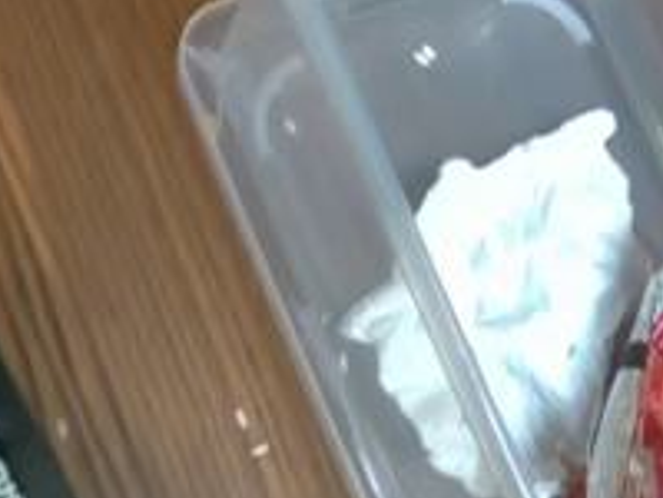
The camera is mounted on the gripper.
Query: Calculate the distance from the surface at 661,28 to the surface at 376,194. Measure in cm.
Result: 19.6 centimeters
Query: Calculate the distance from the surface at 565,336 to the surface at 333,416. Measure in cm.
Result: 8.2 centimeters
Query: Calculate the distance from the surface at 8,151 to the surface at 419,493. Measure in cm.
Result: 17.3 centimeters
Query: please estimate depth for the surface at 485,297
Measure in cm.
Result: 36.5 centimeters
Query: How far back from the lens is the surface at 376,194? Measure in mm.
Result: 276 millimeters
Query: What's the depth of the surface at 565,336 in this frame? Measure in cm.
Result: 36.8 centimeters
